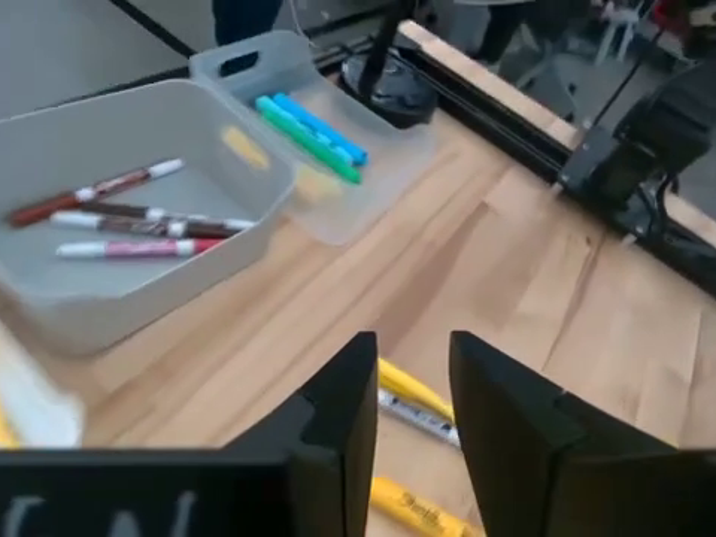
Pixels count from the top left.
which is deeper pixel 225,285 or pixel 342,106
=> Pixel 342,106
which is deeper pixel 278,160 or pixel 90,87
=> Pixel 90,87
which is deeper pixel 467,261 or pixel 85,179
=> Pixel 467,261
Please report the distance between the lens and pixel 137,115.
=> 37.5 cm
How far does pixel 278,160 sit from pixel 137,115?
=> 11.4 cm
